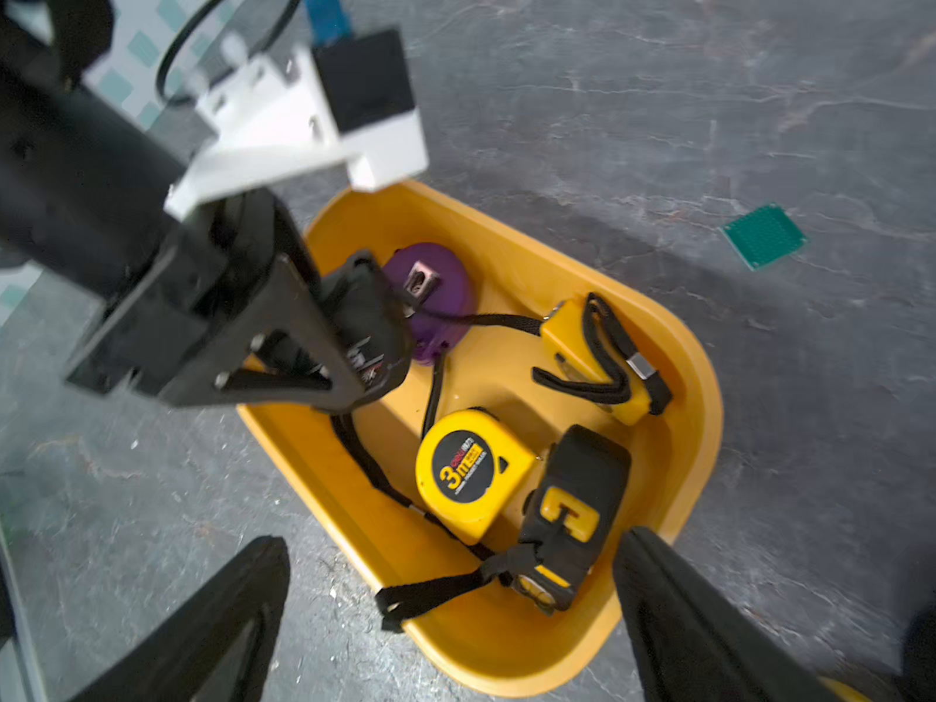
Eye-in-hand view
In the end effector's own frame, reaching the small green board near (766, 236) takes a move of 17 centimeters right, 4 centimeters up and 16 centimeters forward.
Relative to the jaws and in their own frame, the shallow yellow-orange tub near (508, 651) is 2 centimeters right, 9 centimeters down and 3 centimeters forward.
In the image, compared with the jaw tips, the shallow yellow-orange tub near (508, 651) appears lower.
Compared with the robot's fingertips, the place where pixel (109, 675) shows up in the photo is lower.
